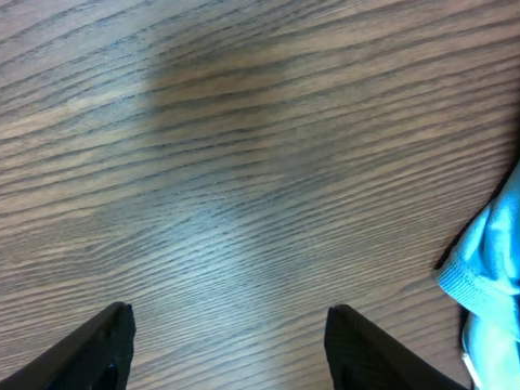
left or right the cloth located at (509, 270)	right
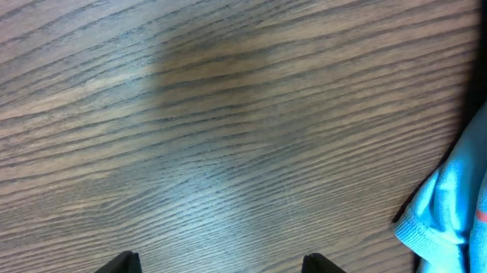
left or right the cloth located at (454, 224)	right
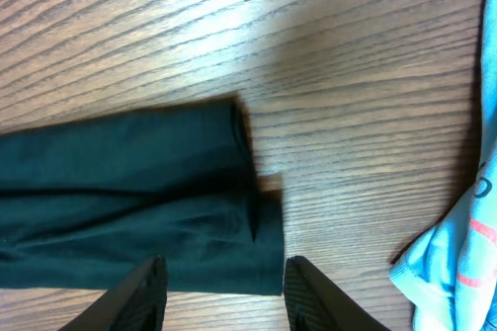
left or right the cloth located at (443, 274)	right
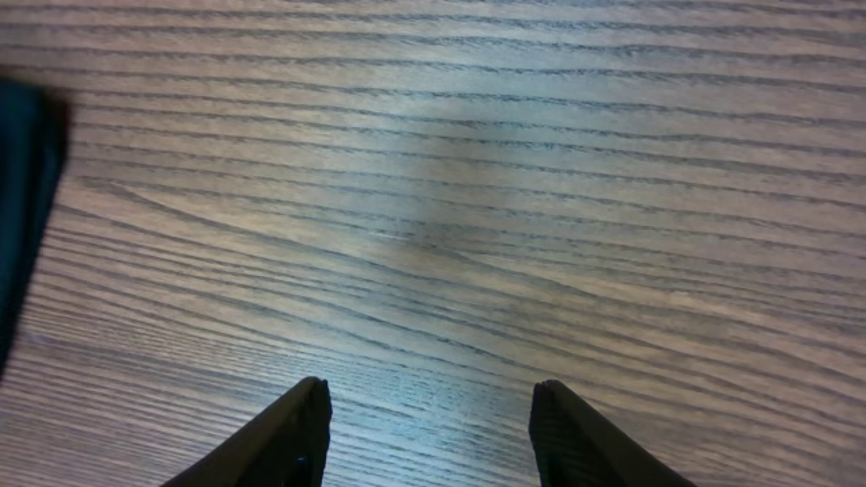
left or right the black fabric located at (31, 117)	left
